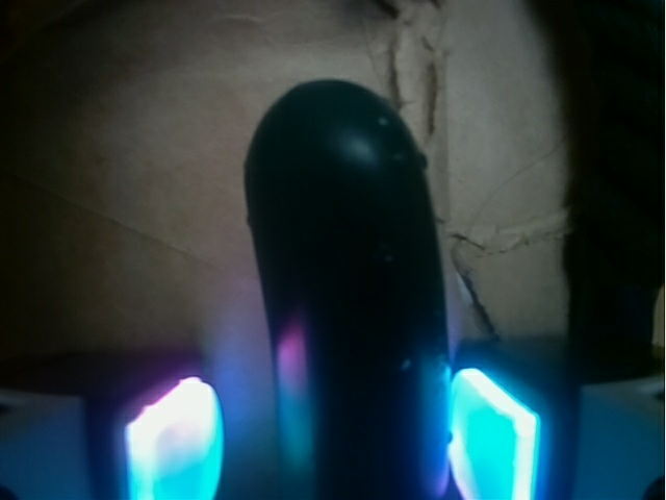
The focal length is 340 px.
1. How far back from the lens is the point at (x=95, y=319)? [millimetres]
It's about 78 mm away.
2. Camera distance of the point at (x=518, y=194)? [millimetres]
Maybe 80 mm.
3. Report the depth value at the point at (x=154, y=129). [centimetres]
Looks like 8 cm.
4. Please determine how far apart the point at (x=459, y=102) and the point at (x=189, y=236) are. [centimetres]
Close to 7 cm.
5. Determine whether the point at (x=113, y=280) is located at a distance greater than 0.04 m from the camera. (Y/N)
Y.
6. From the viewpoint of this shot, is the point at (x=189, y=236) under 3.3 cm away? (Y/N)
N.
